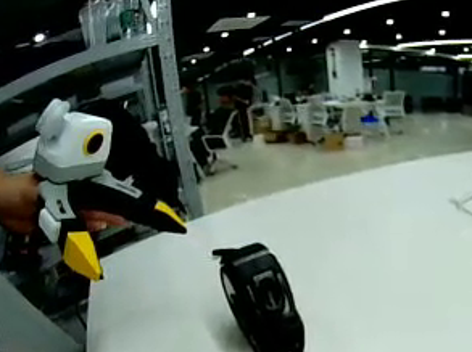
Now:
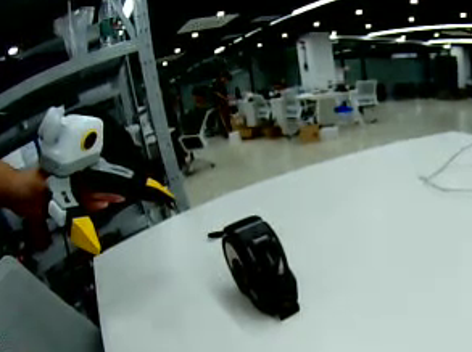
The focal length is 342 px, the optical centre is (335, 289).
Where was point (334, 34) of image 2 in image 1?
[364, 43]
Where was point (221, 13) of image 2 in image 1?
[252, 14]
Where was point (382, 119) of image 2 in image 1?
[408, 132]
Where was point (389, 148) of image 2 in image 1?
[417, 165]
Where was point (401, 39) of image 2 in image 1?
[431, 52]
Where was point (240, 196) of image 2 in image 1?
[258, 208]
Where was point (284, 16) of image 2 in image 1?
[315, 22]
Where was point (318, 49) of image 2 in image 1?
[347, 56]
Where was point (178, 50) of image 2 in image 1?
[206, 49]
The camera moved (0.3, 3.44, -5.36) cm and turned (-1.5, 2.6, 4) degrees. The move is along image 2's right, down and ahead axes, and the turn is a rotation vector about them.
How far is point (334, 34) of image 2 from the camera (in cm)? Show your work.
In image 1: (364, 43)
Lens distortion: too large to triangulate
Depth by eye: about 455.5 cm
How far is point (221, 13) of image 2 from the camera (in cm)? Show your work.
In image 1: (252, 14)
Lens distortion: too large to triangulate
Depth by eye: about 353.3 cm
